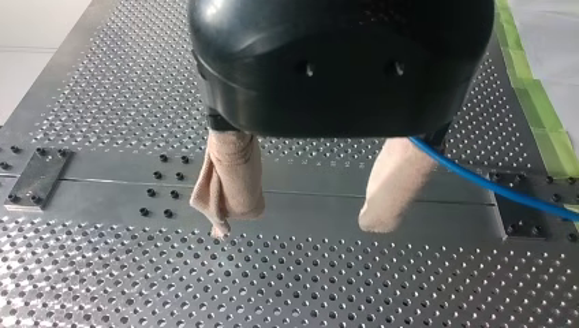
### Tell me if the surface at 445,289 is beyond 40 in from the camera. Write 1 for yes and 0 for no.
0

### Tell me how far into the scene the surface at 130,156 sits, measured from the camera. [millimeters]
Relative to the camera, the surface at 130,156 sits at a depth of 583 mm.

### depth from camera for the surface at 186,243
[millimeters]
Seen from the camera, the surface at 186,243 lies at a depth of 497 mm.

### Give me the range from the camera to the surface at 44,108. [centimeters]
The surface at 44,108 appears at a camera distance of 64.1 cm.

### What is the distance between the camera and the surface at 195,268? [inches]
In this image, the depth of the surface at 195,268 is roughly 18.8 in.

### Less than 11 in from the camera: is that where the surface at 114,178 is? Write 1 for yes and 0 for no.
0

